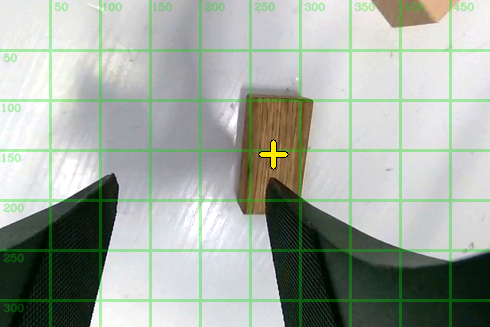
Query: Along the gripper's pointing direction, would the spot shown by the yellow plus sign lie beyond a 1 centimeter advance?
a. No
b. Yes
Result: b. Yes
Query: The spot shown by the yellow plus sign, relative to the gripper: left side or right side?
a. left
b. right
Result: b. right
